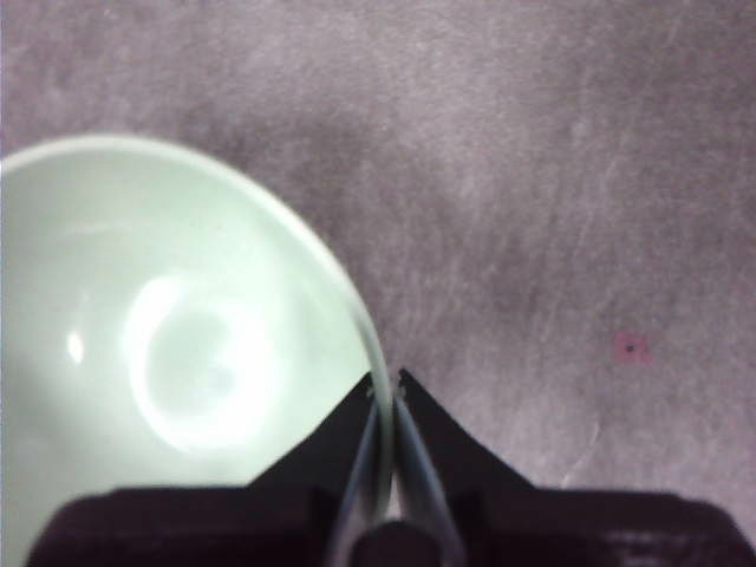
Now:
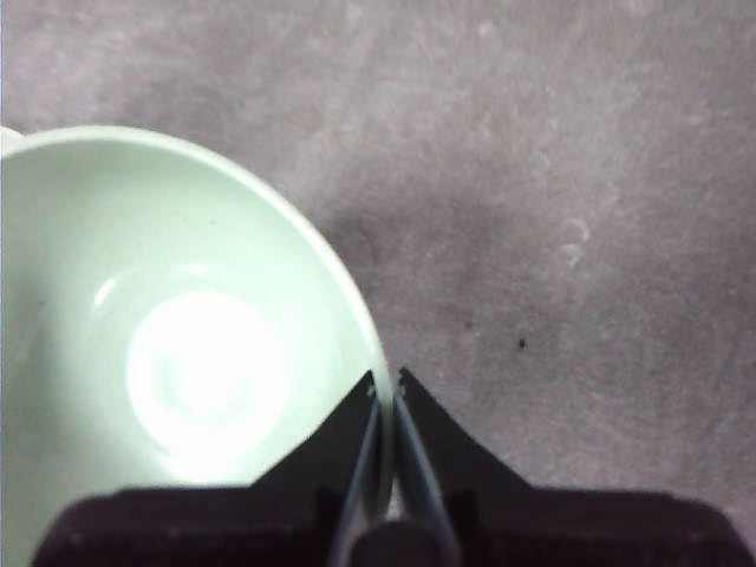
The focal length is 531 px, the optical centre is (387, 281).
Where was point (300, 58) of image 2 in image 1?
out of view
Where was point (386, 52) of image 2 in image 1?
out of view
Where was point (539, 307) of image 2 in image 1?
hidden
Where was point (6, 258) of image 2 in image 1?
out of view
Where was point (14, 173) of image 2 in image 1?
out of view
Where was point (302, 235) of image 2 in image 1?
moved
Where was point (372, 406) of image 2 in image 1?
on the gripper
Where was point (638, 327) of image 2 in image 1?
hidden
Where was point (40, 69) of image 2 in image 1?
out of view
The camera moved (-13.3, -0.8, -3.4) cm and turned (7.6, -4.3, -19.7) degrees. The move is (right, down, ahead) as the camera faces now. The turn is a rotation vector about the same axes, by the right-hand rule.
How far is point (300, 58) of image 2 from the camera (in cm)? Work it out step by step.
Same point in image 1: out of view, so can't triangulate
Depth ~ 30.1 cm
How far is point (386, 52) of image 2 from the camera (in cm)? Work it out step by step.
Same point in image 1: out of view, so can't triangulate
Depth ~ 29.0 cm
